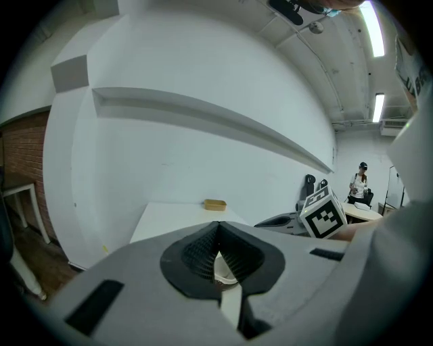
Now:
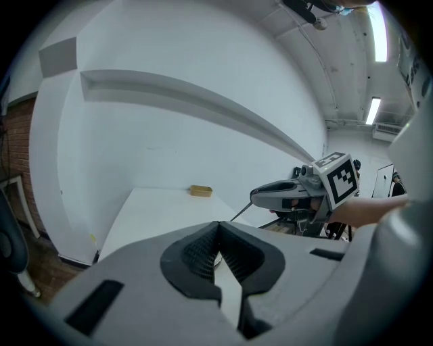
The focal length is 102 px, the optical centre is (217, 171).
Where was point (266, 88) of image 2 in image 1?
[273, 98]
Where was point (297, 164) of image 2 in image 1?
[308, 171]
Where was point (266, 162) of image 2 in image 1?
[277, 172]
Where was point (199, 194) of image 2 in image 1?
[214, 209]
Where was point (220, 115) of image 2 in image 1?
[230, 129]
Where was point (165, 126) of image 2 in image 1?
[178, 142]
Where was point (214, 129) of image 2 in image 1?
[225, 143]
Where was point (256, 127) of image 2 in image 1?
[266, 138]
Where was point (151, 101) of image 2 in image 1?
[164, 118]
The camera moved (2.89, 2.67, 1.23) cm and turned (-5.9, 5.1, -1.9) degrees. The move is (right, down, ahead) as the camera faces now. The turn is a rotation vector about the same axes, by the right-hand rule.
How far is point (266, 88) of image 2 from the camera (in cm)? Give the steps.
Match in image 1: (273, 98)
Lens distortion: too large to triangulate
Depth by eye ≈ 80.2 cm
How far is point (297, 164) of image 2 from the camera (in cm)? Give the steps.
Match in image 1: (308, 171)
Lens distortion: too large to triangulate
Depth by eye ≈ 171.0 cm
